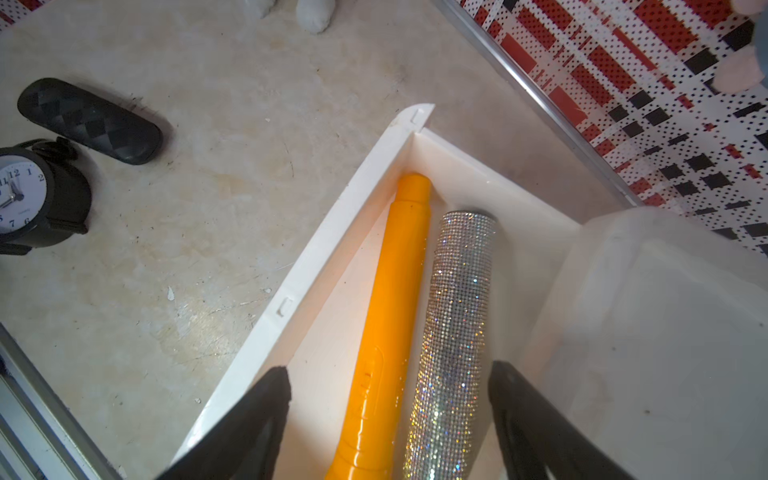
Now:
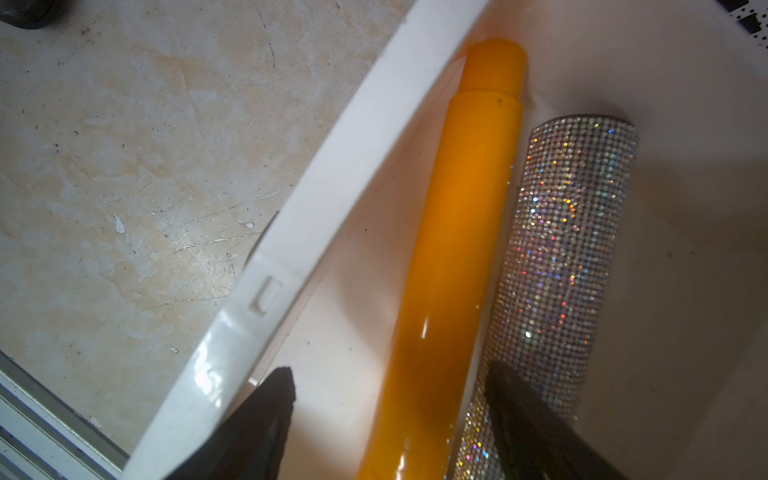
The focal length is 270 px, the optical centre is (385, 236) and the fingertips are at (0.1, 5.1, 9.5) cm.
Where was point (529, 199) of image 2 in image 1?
[440, 258]
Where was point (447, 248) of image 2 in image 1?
[388, 291]
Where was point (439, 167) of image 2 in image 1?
[383, 245]
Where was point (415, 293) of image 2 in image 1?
[370, 320]
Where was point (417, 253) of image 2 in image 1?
[373, 293]
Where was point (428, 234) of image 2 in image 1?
[377, 284]
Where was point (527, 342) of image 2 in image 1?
[442, 353]
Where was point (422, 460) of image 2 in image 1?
[375, 429]
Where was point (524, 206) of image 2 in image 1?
[438, 262]
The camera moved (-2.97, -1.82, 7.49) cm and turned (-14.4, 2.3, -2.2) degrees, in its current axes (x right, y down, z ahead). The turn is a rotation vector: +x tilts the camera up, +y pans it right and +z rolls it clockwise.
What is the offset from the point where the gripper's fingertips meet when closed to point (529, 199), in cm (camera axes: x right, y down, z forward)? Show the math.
In image 1: (440, 258)
Lens distortion: small
Without the rotation = (440, 258) rotated by (14.4, -2.3, 2.2) degrees = (430, 192)
Parallax in x = 430 − 529 = -99 px
Pixels from centre = 430 − 385 = 45 px
Depth = (focal length × move right − pixels from centre × move ahead) ÷ parallax = (270 × (-2.97) − 45 × 7.49) ÷ (-99) = (-801.9 − 337.05) ÷ (-99) = -1138.95 ÷ (-99) = 11.5 cm
Right of the camera = (x − centre x) × depth ÷ focal length = (529 − 385) × 11.5 ÷ 270 = 6.1 cm
Down from the camera = (y − centre y) × depth ÷ focal length = (199 − 236) × 11.5 ÷ 270 = -1.6 cm
Offset = (right, down, depth) − fingertips = (6.1, -1.6, 11.5) − (0.1, 5.1, 9.5) = (6.0, -6.7, 2.0) cm
Would the fingertips close on that exact spot? no
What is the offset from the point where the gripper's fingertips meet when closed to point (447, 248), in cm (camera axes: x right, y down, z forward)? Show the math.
In image 1: (388, 291)
Lens distortion: small
Without the rotation = (388, 291) rotated by (14.4, -2.3, 2.2) degrees = (376, 222)
Parallax in x = 376 − 447 = -71 px
Pixels from centre = 376 − 385 = -9 px
Depth = (focal length × move right − pixels from centre × move ahead) ÷ parallax = (270 × (-2.97) − (-9) × 7.49) ÷ (-71) = (-801.9 − (-67.41)) ÷ (-71) = -734.49 ÷ (-71) = 10.3 cm
Right of the camera = (x − centre x) × depth ÷ focal length = (447 − 385) × 10.3 ÷ 270 = 2.4 cm
Down from the camera = (y − centre y) × depth ÷ focal length = (248 − 236) × 10.3 ÷ 270 = 0.5 cm
Offset = (right, down, depth) − fingertips = (2.4, 0.5, 10.3) − (0.1, 5.1, 9.5) = (2.3, -4.6, 0.8) cm
Would the fingertips close on that exact spot? no
